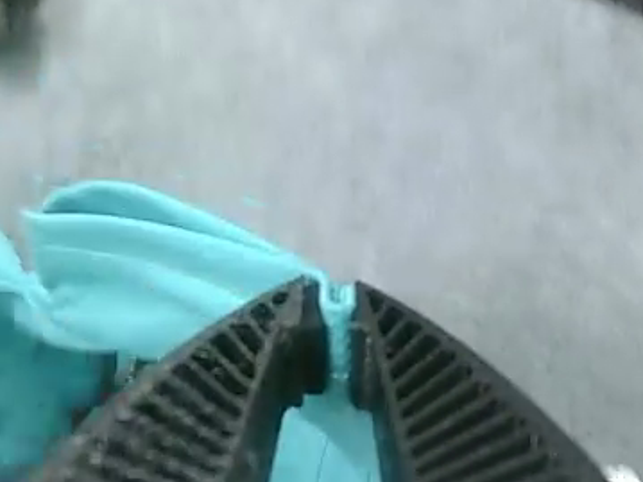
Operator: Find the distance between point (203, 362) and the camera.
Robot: 11 cm.
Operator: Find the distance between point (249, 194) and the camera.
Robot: 36 cm.
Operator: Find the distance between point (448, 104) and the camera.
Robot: 38 cm.
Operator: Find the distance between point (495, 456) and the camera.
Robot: 9 cm.
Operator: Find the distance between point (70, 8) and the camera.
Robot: 39 cm.
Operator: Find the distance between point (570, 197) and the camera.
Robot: 36 cm.
